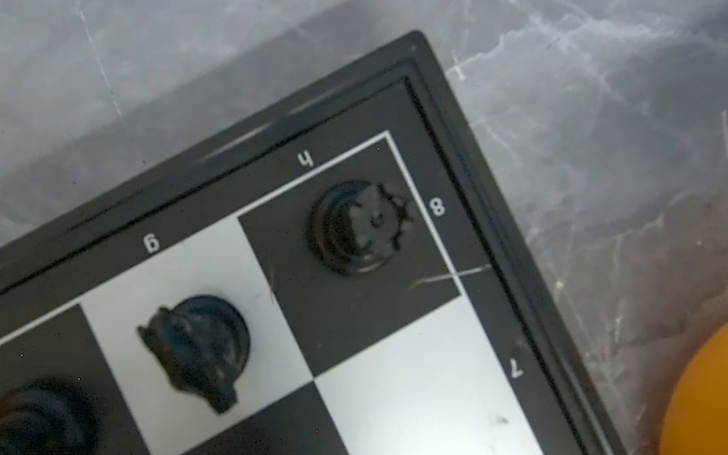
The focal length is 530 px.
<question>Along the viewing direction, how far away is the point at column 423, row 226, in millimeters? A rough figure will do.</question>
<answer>115 mm</answer>
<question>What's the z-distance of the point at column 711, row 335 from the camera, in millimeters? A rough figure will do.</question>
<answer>149 mm</answer>
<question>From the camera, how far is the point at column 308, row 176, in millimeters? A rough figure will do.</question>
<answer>110 mm</answer>
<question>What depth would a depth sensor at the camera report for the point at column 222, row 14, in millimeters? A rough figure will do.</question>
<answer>129 mm</answer>
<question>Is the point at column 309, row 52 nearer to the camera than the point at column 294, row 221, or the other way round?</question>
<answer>the point at column 294, row 221</answer>
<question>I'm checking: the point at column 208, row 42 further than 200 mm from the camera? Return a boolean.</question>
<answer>false</answer>
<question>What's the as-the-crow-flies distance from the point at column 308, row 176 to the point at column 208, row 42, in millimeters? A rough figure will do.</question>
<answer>46 mm</answer>
